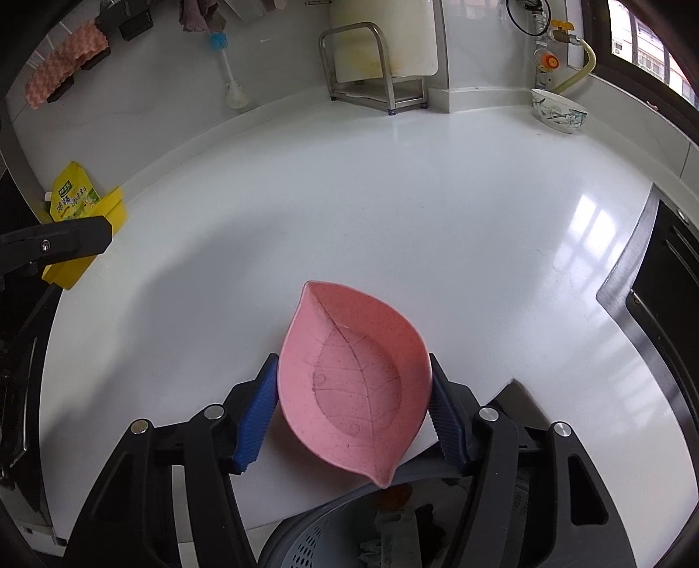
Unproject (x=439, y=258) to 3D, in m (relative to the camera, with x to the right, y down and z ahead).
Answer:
(0.058, -0.026, 0.169)

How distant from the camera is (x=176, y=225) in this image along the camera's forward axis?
0.261 metres

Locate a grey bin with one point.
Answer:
[349,533]

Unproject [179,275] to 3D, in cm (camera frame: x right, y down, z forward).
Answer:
(-15.3, -2.0, 20.5)

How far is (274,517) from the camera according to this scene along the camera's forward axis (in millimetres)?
95

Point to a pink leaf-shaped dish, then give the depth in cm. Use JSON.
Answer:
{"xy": [354, 385], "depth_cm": 12.2}

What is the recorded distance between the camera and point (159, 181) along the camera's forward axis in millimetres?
391

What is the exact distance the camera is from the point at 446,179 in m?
0.222

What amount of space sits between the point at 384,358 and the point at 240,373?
0.084 m

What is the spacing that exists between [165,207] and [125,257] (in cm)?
9.5

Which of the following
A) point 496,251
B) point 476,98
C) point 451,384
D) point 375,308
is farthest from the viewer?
point 476,98

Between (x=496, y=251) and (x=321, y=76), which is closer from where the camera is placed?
(x=496, y=251)

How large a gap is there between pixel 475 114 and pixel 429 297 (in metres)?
0.389

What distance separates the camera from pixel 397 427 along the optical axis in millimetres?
104

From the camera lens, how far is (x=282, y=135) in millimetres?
364

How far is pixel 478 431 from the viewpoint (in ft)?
0.229

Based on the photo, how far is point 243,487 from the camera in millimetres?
105

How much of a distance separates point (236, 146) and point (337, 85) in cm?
26.1

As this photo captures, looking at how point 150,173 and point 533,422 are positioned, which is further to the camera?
point 150,173
